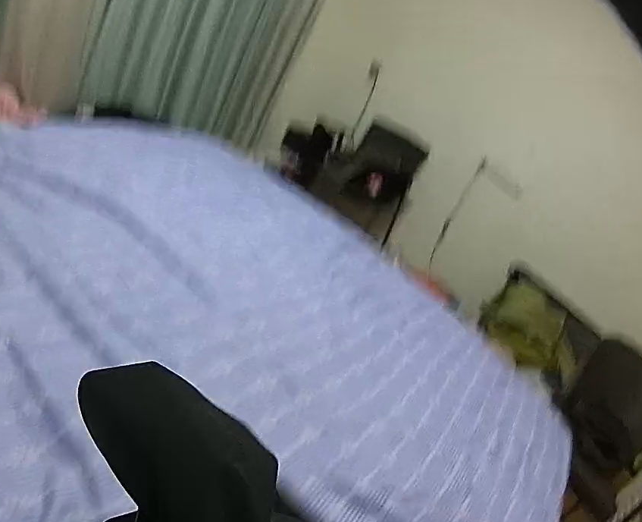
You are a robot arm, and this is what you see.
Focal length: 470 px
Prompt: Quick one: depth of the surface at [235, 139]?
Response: Maybe 120.5 in.

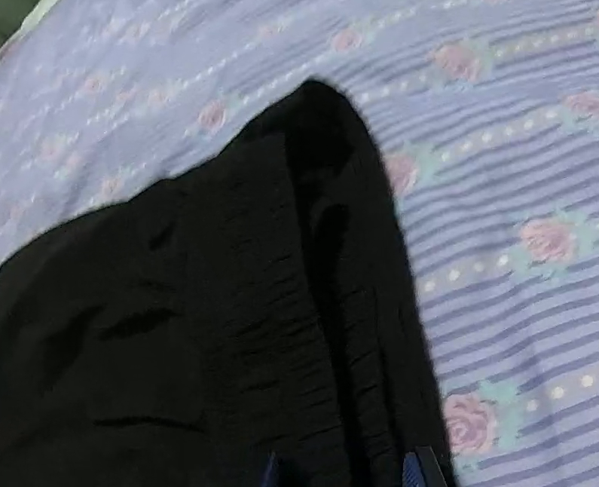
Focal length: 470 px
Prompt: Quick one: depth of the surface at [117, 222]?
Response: Maybe 9.0 in.

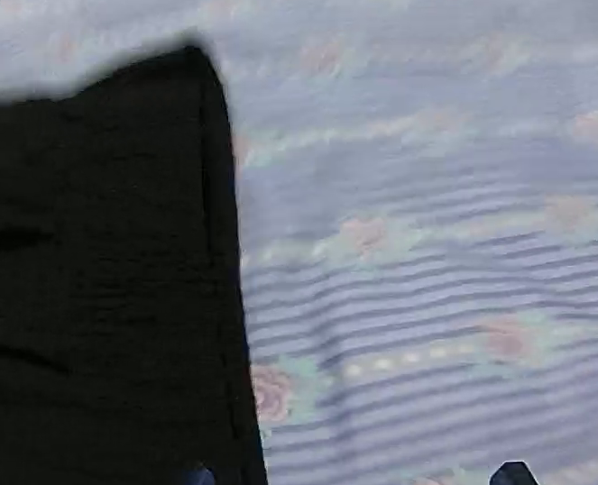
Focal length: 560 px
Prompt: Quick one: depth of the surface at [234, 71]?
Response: Maybe 9.8 in.

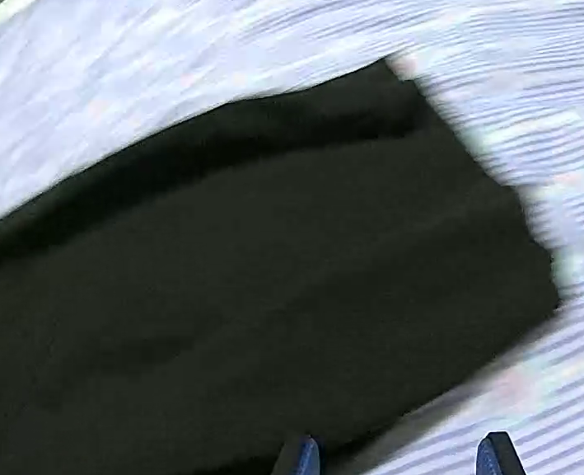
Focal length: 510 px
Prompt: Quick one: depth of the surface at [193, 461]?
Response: Maybe 7.3 in.

